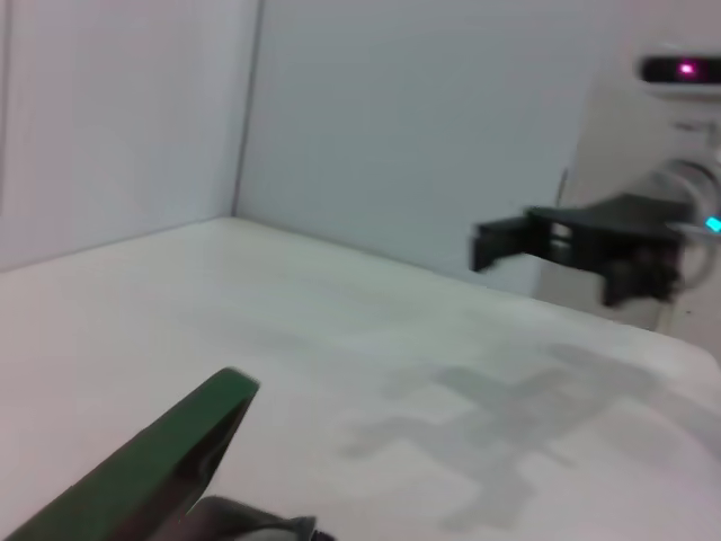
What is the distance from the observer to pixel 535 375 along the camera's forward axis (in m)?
0.56

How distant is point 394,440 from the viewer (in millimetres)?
414

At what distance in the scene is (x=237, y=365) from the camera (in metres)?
0.47

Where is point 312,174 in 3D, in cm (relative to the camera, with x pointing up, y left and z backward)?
(12.2, 5.0, -83.9)

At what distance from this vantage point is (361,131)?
0.81 m

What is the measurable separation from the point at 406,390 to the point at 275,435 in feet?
0.41

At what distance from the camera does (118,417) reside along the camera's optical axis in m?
0.38

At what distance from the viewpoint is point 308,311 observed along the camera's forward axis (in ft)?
1.97

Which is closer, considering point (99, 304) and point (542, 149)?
point (99, 304)

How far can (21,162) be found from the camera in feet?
1.71

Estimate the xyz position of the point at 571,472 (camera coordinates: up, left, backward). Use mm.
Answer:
(-121, -133, -419)

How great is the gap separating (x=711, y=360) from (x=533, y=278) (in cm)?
19.7

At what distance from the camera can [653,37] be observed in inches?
63.06

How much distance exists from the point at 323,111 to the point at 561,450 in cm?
50.9

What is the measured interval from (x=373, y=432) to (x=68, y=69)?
0.37 meters

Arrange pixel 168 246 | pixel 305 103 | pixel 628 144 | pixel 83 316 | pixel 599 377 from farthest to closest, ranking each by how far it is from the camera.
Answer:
pixel 628 144 → pixel 305 103 → pixel 168 246 → pixel 599 377 → pixel 83 316

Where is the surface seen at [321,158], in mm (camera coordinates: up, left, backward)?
(140, 38, -830)

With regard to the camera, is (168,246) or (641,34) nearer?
(168,246)

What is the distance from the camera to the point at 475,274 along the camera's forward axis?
2.639ft

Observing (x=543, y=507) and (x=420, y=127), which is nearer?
(x=543, y=507)

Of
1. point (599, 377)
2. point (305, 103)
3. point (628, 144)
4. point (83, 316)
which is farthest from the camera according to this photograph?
point (628, 144)

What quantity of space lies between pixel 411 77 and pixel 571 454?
478mm

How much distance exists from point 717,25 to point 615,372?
1302mm
